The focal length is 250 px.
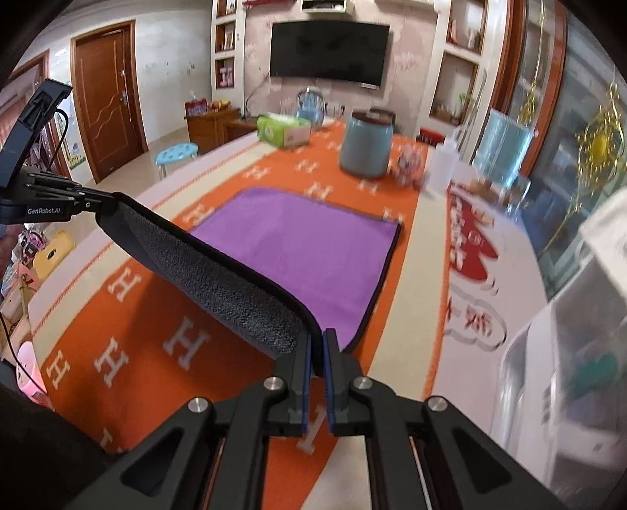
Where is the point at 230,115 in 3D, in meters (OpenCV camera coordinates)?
(-0.892, -1.517, 2.209)

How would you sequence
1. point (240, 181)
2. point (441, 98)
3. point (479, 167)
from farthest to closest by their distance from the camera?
point (441, 98)
point (479, 167)
point (240, 181)

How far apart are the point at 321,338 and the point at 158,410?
208 mm

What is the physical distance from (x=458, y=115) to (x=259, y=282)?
2.21 m

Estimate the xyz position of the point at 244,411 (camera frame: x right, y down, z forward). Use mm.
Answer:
(-20, 45, 58)

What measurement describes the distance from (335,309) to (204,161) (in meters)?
0.53

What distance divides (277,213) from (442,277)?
28.2cm

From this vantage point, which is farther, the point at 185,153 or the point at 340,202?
the point at 185,153

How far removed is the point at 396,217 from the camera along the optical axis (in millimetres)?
430

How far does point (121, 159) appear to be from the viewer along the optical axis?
240.6 centimetres

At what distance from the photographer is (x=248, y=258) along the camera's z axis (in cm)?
32.3

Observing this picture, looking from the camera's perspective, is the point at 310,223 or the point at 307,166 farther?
the point at 307,166

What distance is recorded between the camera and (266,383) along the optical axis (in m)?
0.07

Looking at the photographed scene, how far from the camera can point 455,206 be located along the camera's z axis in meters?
0.50

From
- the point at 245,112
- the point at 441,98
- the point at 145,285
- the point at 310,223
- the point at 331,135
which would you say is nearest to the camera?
the point at 145,285

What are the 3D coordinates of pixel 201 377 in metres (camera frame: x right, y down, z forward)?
(-0.116, 0.123, 0.208)

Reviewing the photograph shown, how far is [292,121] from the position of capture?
24.18 inches

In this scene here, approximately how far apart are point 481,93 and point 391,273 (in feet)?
6.55

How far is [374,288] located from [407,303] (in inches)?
1.91

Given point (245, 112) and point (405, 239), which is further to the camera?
point (245, 112)

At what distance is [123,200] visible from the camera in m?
0.19

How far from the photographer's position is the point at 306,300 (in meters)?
0.28

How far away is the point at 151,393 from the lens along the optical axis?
0.18 metres
